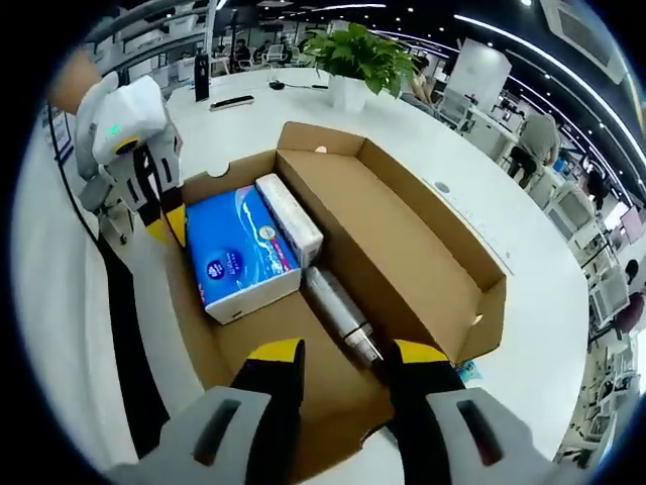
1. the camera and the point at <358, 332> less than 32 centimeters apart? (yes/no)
yes
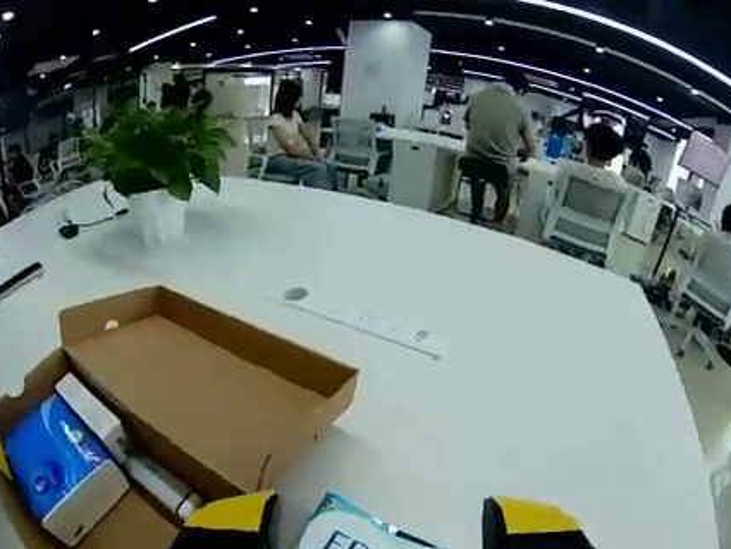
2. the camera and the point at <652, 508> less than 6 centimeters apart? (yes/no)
no
